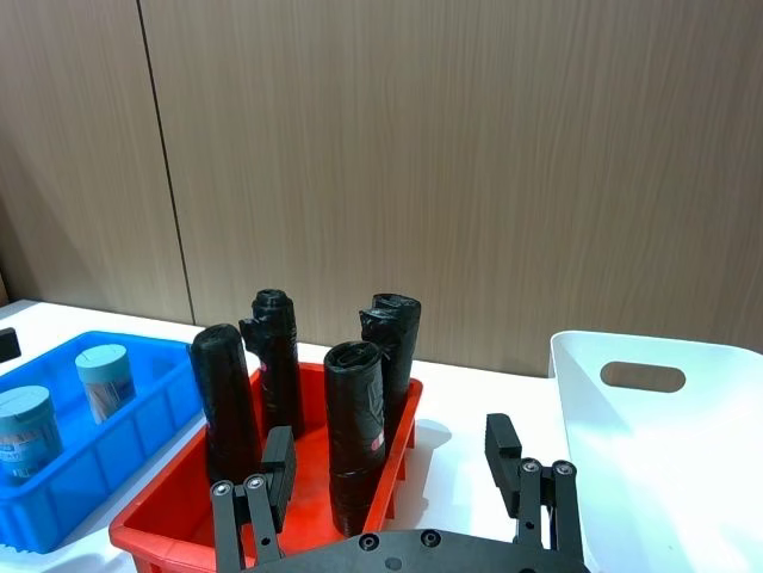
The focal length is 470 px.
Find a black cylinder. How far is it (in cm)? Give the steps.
Pixel: (353, 363)
Edges: (329, 440), (383, 437)
Span in pixels = sqrt((383 - 329)^2 + (440 - 437)^2) = 54 px
Physical span ≈ 4.1 cm
Depth = focal length * physical span / span in pixels = 470 * 4.1 / 54 = 35.7 cm
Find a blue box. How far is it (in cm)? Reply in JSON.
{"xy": [41, 510], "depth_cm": 35.7}
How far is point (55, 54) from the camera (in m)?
0.665
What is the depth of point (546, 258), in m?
0.560
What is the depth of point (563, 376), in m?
0.488
